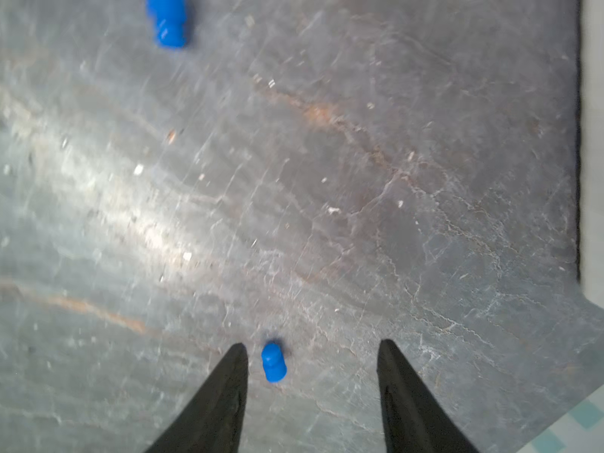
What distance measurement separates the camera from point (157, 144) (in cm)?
13.7

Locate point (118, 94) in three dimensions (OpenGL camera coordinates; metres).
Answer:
(-0.091, 0.062, -0.127)

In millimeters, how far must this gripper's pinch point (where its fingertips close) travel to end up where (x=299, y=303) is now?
88

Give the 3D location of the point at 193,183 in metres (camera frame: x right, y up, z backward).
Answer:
(-0.062, 0.023, -0.146)

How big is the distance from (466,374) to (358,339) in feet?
0.418

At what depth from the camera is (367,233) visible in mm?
176

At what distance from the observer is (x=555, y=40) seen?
156mm

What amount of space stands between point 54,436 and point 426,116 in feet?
1.059

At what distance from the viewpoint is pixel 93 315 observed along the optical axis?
6.34 inches

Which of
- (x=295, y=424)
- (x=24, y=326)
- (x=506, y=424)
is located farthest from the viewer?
(x=506, y=424)

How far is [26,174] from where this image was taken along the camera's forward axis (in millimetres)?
131

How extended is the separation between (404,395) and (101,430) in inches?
9.06

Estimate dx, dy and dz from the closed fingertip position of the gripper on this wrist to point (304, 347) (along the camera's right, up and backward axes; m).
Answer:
(-0.001, -0.038, -0.101)

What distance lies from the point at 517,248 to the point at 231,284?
0.227 meters

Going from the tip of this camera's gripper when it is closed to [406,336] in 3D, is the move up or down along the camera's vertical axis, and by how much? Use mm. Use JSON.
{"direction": "down", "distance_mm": 38}

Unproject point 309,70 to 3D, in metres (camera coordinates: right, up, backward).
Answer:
(0.004, 0.081, -0.138)

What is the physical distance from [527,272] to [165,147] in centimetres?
28.9

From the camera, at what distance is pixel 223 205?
0.502 feet

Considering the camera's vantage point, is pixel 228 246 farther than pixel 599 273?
No

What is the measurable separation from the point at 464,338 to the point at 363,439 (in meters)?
0.131

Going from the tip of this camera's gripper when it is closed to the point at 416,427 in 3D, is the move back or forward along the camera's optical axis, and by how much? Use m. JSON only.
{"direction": "back", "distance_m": 0.037}

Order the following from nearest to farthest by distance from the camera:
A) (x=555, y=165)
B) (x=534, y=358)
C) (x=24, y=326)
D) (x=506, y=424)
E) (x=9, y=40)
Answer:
(x=9, y=40) → (x=24, y=326) → (x=555, y=165) → (x=534, y=358) → (x=506, y=424)

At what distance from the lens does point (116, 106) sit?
128mm

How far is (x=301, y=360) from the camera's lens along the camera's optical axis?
0.660 feet

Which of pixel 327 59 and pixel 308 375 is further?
pixel 308 375

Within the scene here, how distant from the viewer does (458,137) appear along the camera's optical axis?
16.5 centimetres

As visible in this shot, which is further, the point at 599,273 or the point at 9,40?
the point at 599,273
